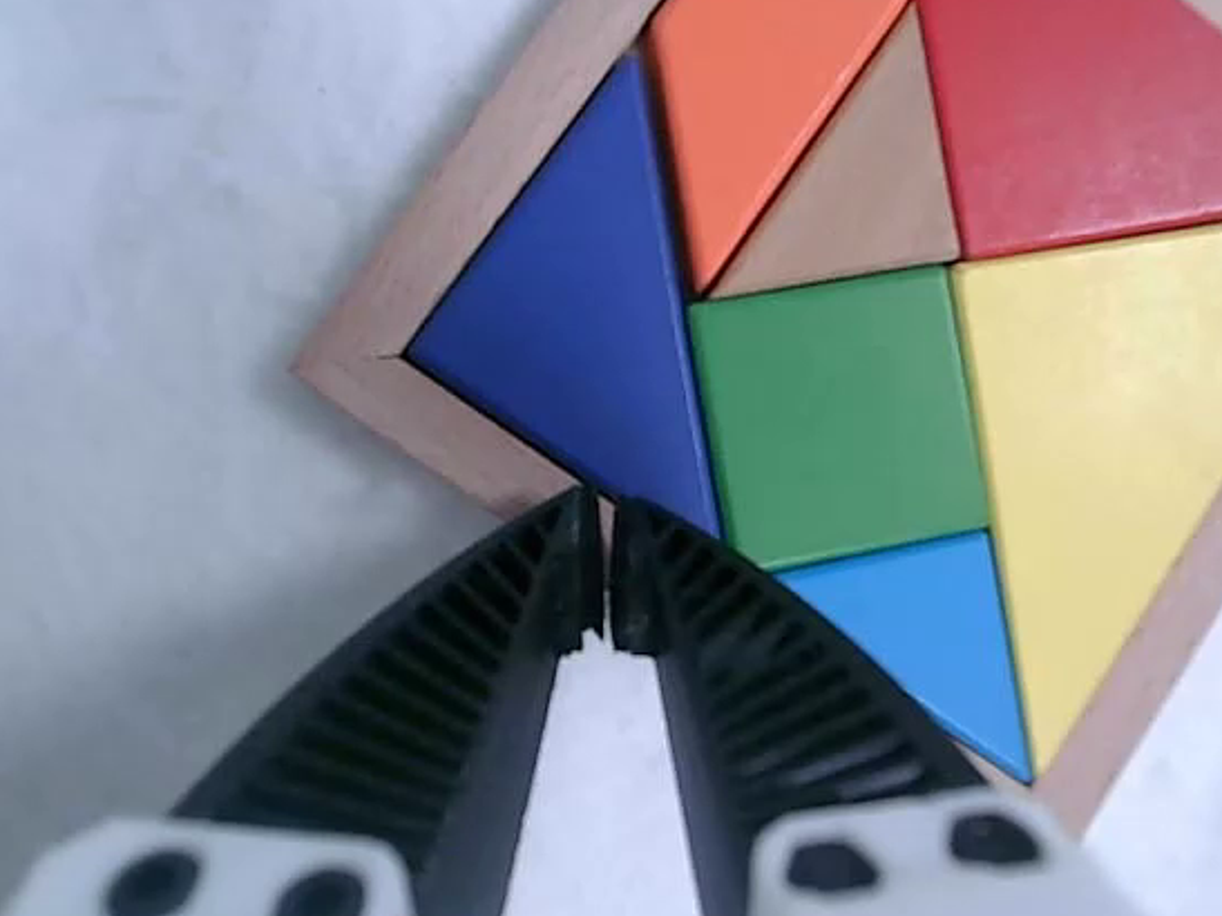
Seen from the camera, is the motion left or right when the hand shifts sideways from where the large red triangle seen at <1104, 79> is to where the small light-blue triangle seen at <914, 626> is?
left

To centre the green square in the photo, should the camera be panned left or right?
right

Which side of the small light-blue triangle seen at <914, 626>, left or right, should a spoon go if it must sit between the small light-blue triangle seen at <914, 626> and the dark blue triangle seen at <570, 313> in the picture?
left

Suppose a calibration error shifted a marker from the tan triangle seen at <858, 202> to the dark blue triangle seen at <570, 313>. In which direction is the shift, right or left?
left

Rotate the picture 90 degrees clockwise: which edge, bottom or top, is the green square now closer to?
bottom

